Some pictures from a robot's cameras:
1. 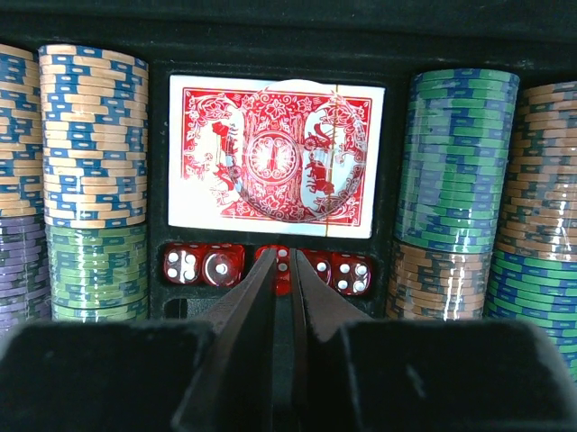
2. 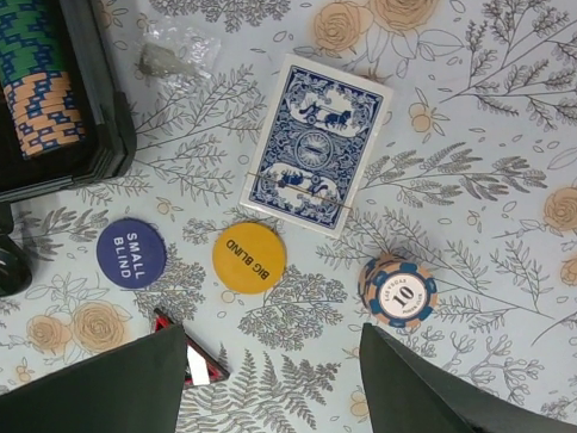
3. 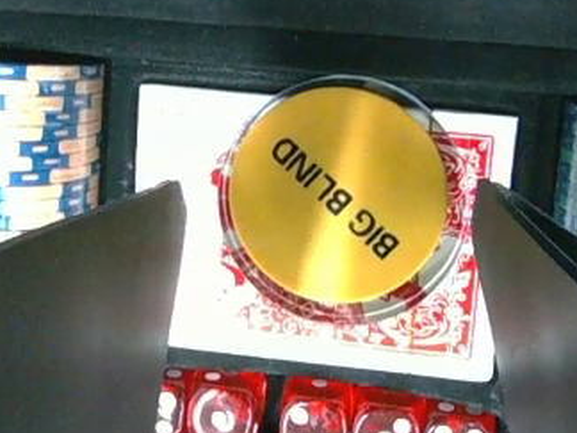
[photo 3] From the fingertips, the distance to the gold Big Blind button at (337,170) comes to 0.007 metres.
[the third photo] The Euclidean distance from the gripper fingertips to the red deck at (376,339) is 0.042 metres.
